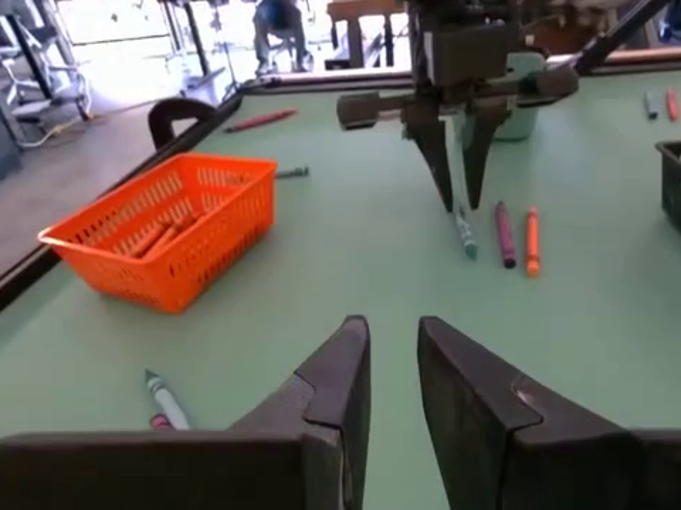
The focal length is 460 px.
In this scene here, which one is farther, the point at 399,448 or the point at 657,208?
the point at 657,208

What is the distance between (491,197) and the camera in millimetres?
441

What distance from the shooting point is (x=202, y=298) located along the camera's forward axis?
365 millimetres

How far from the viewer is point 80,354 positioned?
327mm

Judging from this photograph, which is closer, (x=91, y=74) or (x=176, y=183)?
(x=176, y=183)

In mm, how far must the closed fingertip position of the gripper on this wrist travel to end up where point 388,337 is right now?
198

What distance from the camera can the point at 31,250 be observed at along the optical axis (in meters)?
0.428

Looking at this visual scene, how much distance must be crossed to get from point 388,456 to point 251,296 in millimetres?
173

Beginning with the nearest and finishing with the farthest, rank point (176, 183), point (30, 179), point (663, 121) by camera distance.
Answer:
1. point (176, 183)
2. point (663, 121)
3. point (30, 179)

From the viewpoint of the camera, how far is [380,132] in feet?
2.051

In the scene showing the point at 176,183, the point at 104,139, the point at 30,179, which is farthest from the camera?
the point at 104,139

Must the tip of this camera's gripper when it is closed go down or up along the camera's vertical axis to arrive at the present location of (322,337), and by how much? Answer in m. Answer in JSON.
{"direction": "down", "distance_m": 0.036}

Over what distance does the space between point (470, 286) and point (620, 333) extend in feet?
0.328

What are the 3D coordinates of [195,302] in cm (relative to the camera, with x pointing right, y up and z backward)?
(-11.3, -3.7, -36.1)

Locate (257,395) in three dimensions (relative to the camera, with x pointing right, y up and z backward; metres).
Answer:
(-0.050, -0.085, -0.276)

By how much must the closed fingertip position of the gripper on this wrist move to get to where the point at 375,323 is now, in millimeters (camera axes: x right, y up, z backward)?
(11, -27, -206)

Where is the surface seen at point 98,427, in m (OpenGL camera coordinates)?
(-0.143, -0.102, -0.271)

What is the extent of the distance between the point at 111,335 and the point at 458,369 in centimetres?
32.8

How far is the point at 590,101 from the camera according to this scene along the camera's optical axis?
0.627 meters

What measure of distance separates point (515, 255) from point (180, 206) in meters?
0.314

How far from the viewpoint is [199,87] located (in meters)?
3.475

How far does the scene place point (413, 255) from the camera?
1.239 ft

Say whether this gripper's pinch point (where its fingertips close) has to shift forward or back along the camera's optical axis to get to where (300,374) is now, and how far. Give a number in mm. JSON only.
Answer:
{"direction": "back", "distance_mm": 34}

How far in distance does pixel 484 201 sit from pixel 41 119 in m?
4.131

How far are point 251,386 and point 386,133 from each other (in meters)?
0.435

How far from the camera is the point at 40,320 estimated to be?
367mm

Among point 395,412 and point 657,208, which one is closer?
point 395,412
